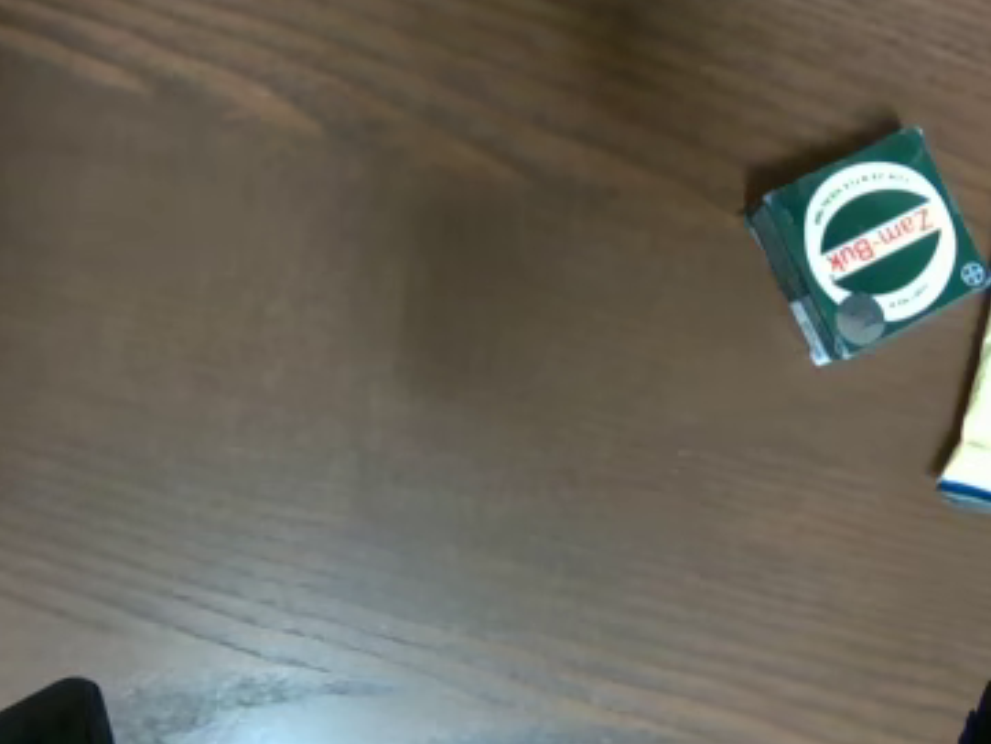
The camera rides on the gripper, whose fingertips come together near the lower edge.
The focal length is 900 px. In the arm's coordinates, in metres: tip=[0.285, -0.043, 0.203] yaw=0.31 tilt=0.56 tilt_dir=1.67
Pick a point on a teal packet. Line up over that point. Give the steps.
Teal packet: at (863, 234)
Where the gripper would land: (445, 571)
Gap right in the image ≈ 0.139 m
Gap up in the image ≈ 0.116 m
Image right, in the arm's axes = (cos(yaw), sin(yaw)) = (cos(0.31), sin(0.31)) = (0.952, 0.305)
Image up, in the arm's axes = (-sin(yaw), cos(yaw)) = (-0.305, 0.952)
Move = gap right × image right + gap up × image up = 0.139 × (0.952, 0.305) + 0.116 × (-0.305, 0.952) = (0.097, 0.153) m
Goal = tip + move = (0.285, -0.043) + (0.097, 0.153) = (0.382, 0.110) m
Distance to move = √(0.097² + 0.153²) = 0.181 m
Lined up before the move (within 0.02 m)? 0.181 ≥ 0.02, so no
